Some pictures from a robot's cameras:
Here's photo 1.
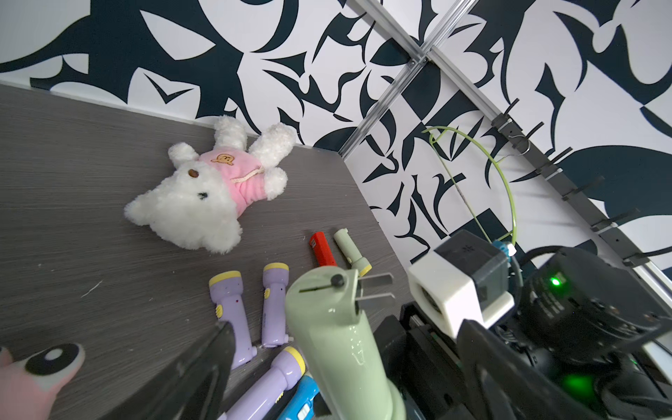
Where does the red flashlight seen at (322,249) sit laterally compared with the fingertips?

left by 1.8 inches

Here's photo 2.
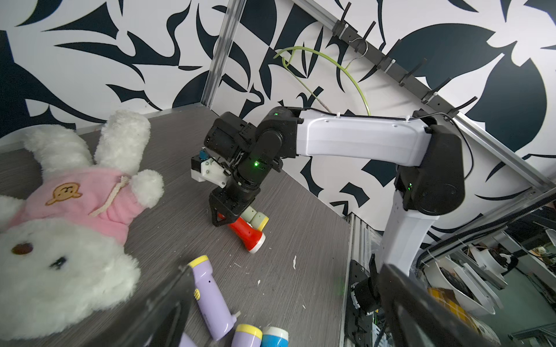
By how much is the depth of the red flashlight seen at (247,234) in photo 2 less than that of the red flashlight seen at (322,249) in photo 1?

3.6 inches

